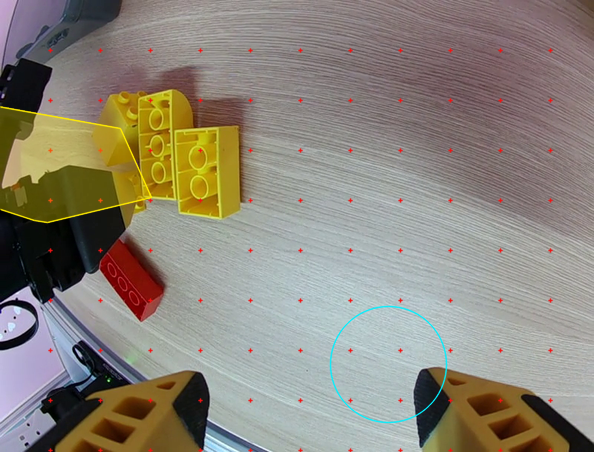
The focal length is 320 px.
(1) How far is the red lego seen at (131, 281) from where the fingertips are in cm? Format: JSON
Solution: {"answer_cm": 18.8}
